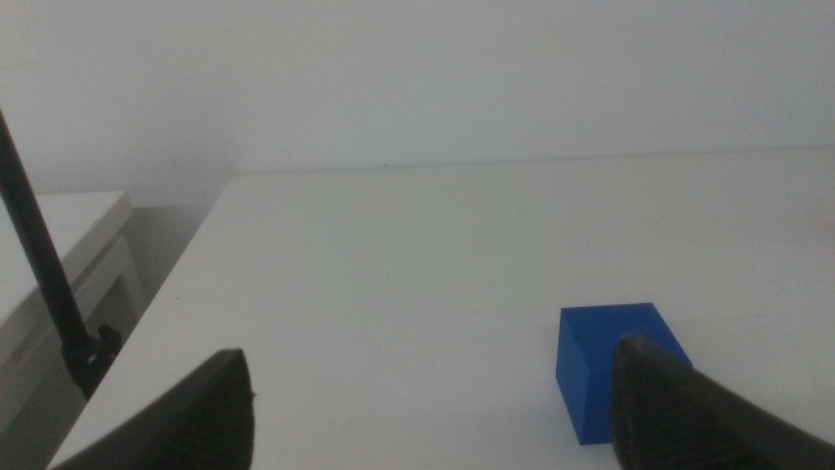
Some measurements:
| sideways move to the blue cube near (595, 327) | Right 88 mm |
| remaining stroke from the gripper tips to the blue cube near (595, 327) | 166 mm |
